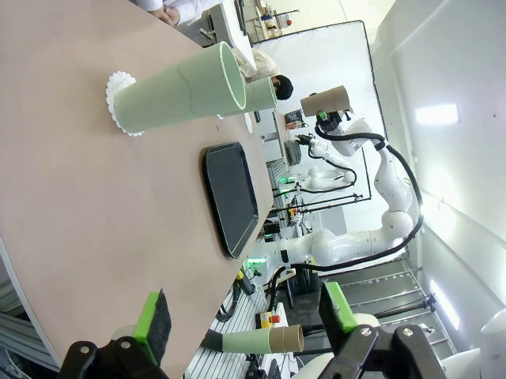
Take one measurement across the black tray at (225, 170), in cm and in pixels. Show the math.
True span ≈ 27.6 cm
Opposite edges: (219, 145), (244, 246)
Span in pixels = √((244 − 219)² + (246 − 145)²) = 104 px
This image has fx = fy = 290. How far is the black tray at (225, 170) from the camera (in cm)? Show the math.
Distance from the camera = focal length × true span ÷ span in pixels = 290 × 27.6 ÷ 104 = 77.0 cm
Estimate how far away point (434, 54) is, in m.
2.520
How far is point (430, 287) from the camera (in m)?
3.675
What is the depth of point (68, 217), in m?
0.236
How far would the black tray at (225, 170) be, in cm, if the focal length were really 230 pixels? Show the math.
Distance from the camera = focal length × true span ÷ span in pixels = 230 × 27.6 ÷ 104 = 61.0 cm
